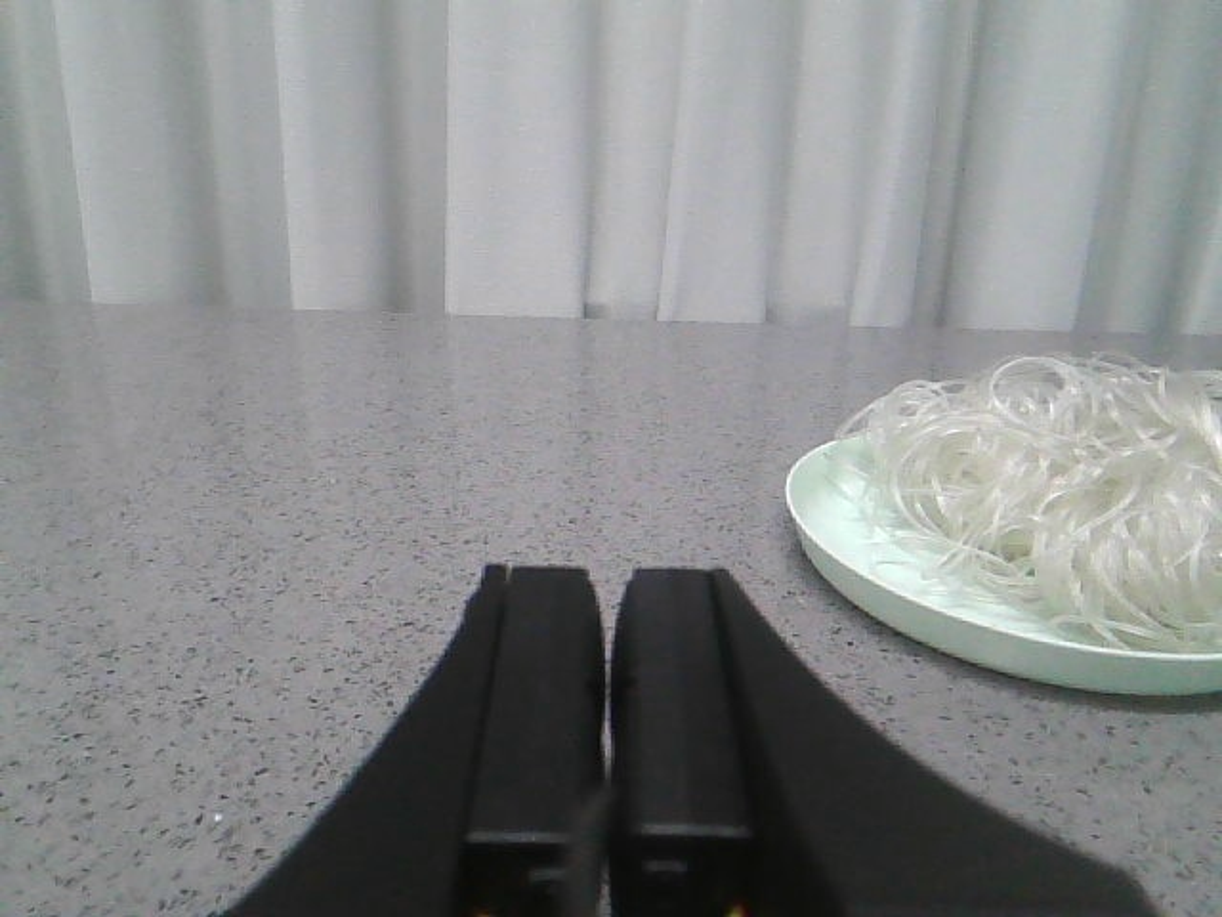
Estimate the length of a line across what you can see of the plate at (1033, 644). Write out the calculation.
True size ≈ 13.7 cm
Opposite edges: (787, 480), (1146, 694)
Size in pixels = sqrt((1146 - 787)^2 + (694 - 480)^2) = 418 px
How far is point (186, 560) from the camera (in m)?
0.34
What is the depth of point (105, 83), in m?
0.67
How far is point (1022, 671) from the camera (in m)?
0.28
